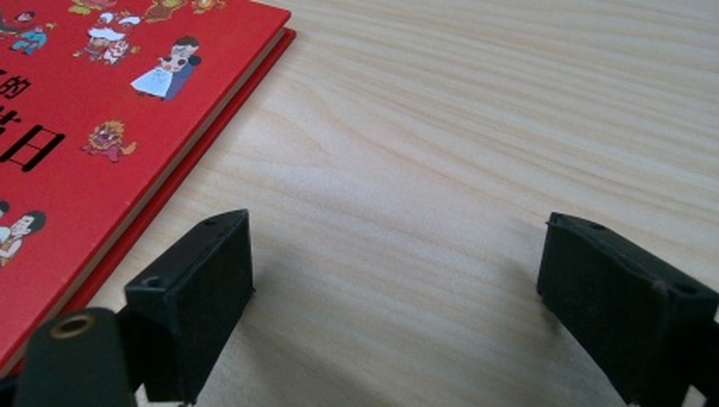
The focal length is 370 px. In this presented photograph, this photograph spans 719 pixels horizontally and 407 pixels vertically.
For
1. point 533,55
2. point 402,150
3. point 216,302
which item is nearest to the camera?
point 216,302

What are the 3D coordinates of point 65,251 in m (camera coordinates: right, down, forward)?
(-0.075, 0.012, 0.094)

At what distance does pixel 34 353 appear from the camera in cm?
5.1

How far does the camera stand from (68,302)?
9.5 cm

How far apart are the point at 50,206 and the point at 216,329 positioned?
6.7 cm

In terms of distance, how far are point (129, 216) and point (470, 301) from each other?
0.10 metres

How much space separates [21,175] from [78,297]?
41 millimetres

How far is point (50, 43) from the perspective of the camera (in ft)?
0.43

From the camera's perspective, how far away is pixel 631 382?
0.210ft

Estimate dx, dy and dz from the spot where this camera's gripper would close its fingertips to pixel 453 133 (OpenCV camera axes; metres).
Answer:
(0.024, -0.033, 0.015)

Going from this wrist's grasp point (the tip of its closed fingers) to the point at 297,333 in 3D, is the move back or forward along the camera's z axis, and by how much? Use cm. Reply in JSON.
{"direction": "back", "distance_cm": 1.7}

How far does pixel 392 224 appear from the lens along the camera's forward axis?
110 mm

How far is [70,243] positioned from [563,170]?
0.478 feet

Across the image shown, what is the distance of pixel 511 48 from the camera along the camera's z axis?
0.15 m

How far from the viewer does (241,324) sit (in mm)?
96

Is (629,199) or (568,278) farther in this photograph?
(629,199)

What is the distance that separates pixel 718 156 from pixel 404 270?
0.376ft

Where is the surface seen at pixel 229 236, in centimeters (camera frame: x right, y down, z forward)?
(-2.7, 0.7, 7.6)

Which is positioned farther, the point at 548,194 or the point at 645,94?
the point at 645,94

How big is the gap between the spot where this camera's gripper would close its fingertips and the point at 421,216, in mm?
11

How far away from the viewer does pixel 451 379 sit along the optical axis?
9.0 cm

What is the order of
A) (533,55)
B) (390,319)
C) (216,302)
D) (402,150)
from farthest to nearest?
(533,55)
(402,150)
(390,319)
(216,302)

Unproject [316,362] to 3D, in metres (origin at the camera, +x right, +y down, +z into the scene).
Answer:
(-0.010, 0.039, 0.092)

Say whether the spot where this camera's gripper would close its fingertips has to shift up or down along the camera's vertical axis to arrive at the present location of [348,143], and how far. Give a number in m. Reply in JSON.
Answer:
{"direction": "up", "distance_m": 0.029}

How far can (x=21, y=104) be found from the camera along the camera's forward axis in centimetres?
11.8

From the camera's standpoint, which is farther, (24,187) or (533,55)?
(533,55)

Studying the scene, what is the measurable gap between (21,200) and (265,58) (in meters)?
0.09
